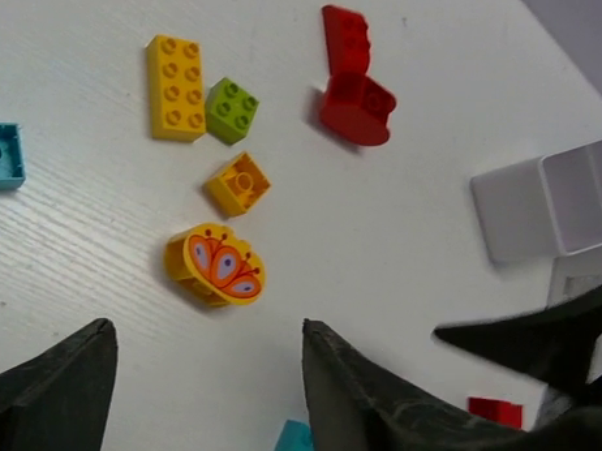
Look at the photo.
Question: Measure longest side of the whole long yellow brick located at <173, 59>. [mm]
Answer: Approx. 65 mm.

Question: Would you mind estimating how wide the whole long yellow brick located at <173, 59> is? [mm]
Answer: Approx. 35 mm.

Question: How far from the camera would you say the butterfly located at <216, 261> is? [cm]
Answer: Approx. 32.2 cm.

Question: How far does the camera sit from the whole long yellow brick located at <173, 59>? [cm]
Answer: Approx. 33.4 cm.

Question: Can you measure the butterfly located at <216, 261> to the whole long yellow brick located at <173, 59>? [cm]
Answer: Approx. 13.6 cm.

